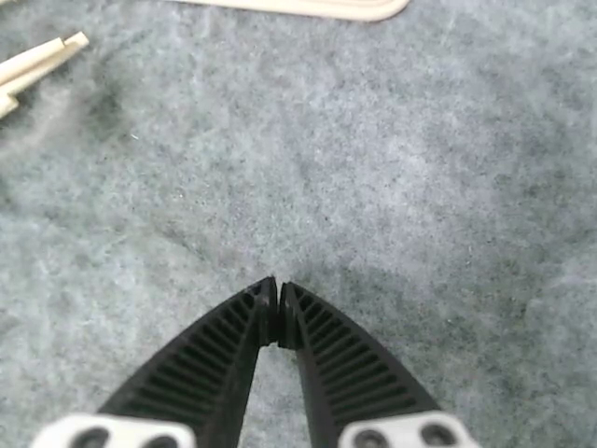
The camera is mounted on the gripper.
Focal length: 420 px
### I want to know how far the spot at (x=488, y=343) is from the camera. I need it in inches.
5.3 in.

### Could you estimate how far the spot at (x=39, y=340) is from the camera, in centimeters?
14.0 cm.

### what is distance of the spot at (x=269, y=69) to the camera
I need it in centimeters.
15.4 cm.

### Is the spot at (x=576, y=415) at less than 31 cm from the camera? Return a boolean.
True

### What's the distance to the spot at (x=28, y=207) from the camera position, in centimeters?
14.8 cm.

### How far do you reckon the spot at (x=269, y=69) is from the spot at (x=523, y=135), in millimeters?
93 mm.

